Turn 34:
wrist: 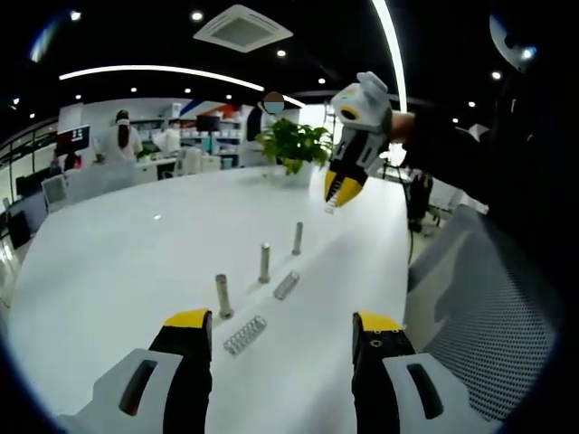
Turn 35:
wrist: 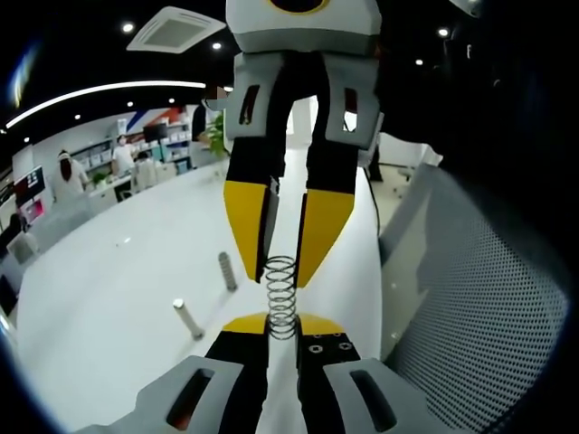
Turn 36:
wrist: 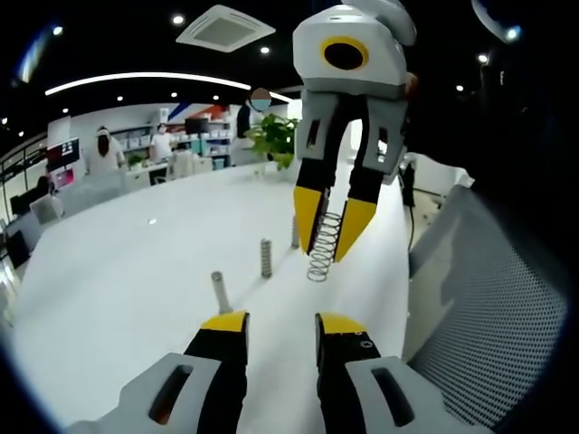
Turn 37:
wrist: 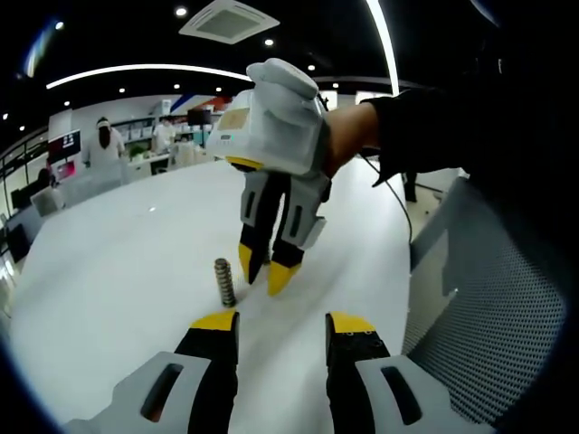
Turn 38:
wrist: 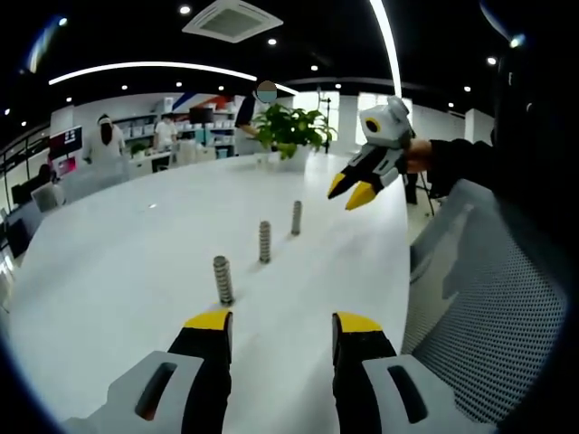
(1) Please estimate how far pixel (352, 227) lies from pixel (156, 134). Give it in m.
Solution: around 4.364 m
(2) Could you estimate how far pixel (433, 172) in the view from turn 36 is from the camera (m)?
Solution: around 3.448 m
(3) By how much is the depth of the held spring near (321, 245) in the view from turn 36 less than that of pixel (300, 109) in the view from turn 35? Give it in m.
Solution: 3.524 m
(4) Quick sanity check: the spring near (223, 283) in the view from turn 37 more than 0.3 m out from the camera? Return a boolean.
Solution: false
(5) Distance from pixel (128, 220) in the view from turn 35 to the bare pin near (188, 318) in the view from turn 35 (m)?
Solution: around 0.604 m
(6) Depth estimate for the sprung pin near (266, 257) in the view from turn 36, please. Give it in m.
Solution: around 0.251 m
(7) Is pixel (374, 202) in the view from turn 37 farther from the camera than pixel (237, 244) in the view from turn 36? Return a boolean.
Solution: true
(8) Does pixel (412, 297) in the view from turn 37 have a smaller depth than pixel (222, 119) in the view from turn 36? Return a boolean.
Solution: true
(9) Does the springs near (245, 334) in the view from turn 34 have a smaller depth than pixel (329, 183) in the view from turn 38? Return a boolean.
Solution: true
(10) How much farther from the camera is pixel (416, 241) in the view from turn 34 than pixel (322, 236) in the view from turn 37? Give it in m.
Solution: 1.920 m
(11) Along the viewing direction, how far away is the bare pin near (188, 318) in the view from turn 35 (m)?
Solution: around 0.159 m
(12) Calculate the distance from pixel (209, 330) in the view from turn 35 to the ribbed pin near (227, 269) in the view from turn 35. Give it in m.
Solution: around 0.082 m
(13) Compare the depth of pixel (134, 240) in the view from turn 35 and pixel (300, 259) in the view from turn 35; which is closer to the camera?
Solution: pixel (300, 259) in the view from turn 35
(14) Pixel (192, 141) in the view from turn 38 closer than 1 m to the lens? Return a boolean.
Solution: false
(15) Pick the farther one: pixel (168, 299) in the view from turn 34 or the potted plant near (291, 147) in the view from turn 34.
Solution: the potted plant near (291, 147) in the view from turn 34
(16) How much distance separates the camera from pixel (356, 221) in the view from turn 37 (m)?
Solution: around 0.403 m
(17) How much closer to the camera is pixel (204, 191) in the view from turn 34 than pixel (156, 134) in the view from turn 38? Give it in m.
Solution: 2.306 m
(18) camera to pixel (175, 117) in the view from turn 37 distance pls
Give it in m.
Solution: around 3.629 m
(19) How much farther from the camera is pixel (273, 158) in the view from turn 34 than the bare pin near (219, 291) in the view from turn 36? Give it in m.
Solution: 0.732 m
